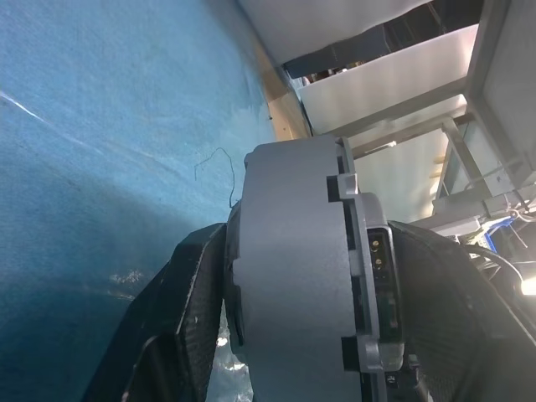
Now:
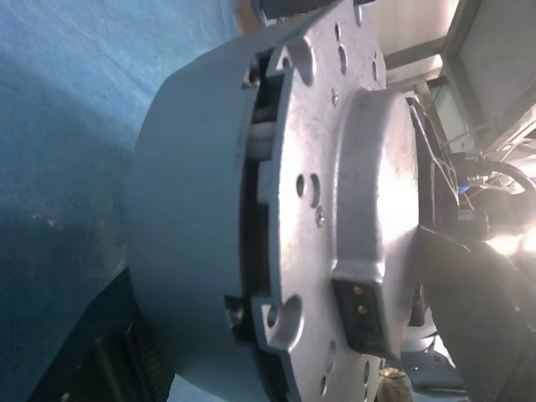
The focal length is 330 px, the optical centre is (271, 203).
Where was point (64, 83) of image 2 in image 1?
[134, 197]
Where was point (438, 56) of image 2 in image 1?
[461, 95]
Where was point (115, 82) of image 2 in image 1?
[168, 184]
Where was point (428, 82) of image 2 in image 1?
[455, 119]
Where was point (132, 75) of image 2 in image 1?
[179, 174]
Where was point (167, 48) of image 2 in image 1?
[205, 142]
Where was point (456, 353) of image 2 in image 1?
on the gripper
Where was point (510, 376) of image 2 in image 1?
out of view
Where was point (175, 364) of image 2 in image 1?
on the gripper
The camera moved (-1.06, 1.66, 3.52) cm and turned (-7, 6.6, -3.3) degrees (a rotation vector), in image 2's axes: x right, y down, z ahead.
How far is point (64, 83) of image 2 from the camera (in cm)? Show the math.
Same point in image 1: (134, 197)
Lens distortion: too large to triangulate
Depth by eye ~ 11.6 cm
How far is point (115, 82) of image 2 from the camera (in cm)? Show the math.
Same point in image 1: (168, 184)
Lens distortion: small
With the camera's turn undone = (168, 184) rotated by (7, -6.6, 3.3) degrees = (125, 134)
Parallax in y = 134 - 82 = 52 px
Pixels from centre = 134 - 203 = -69 px
Depth = (focal length * move down - pixels from centre * move ahead) / parallax = (330 * 1.66 - (-69) * 3.52) / 52 = (547.8 - (-242.88)) / 52 = 790.68 / 52 = 15.2 cm
